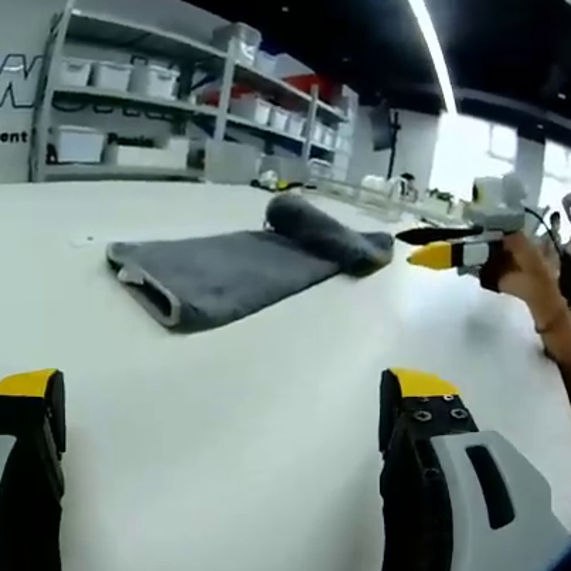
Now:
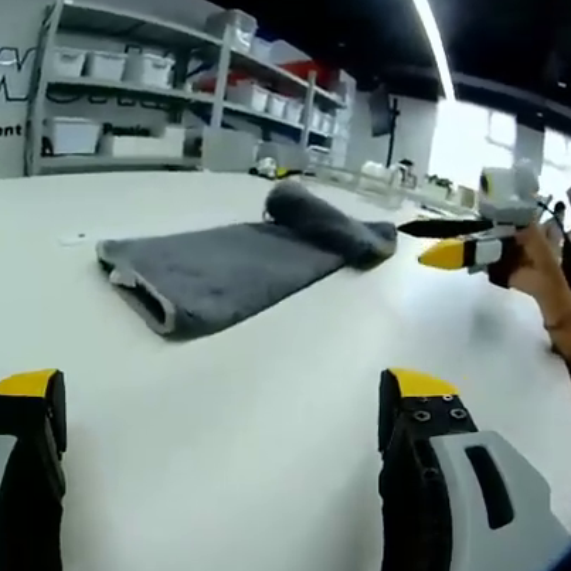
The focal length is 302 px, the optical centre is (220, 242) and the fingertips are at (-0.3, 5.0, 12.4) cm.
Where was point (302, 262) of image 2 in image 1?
[299, 268]
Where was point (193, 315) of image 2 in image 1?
[197, 309]
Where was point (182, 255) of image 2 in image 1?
[187, 258]
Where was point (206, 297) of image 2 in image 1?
[209, 294]
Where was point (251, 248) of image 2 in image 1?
[252, 254]
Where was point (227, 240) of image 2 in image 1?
[229, 246]
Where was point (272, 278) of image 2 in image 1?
[271, 281]
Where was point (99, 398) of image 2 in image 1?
[102, 390]
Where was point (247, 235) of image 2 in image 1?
[248, 242]
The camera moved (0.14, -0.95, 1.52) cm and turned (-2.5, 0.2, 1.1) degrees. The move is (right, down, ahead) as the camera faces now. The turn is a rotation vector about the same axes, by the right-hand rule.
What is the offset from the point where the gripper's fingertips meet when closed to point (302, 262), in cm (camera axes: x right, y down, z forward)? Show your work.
Match in image 1: (299, 268)
Lens distortion: small
Corrected for the turn = (299, 268) rotated by (2.5, -0.2, -1.1) degrees = (298, 253)
Shift in y = 253 − 262 = -9 px, too small to triangulate
Depth ≈ 33.2 cm
Right of the camera ≈ 9.3 cm
Down from the camera ≈ 2.3 cm
From the fingertips = (right, down, depth) − fingertips = (9.3, 2.3, 33.2) − (-0.3, 5.0, 12.4) = (9.6, -2.7, 20.8) cm
Is that point where the fingertips would close? no
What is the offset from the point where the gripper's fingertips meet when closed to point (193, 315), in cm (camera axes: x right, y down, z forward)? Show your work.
Match in image 1: (197, 309)
Lens distortion: small
Corrected for the turn = (197, 309) rotated by (2.5, -0.2, -1.1) degrees = (197, 296)
Shift in y = 296 − 315 = -19 px
Pixels from centre = 296 − 242 = 54 px
Depth = (focal length × move down − pixels from centre × move ahead) / shift = (302 × (-0.95) − 54 × 1.52) / (-19) = (-286.9 − 82.08) / (-19) = -368.98 / (-19) = 19.4 cm
Right of the camera = (x − centre x) × depth / focal length = (193 − 220) × 19.4 / 302 = -1.7 cm
Down from the camera = (y − centre y) × depth / focal length = (315 − 242) × 19.4 / 302 = 4.7 cm
From the fingertips = (right, down, depth) − fingertips = (-1.7, 4.7, 19.4) − (-0.3, 5.0, 12.4) = (-1.4, -0.3, 7.0) cm
Is that point where the fingertips would close? no
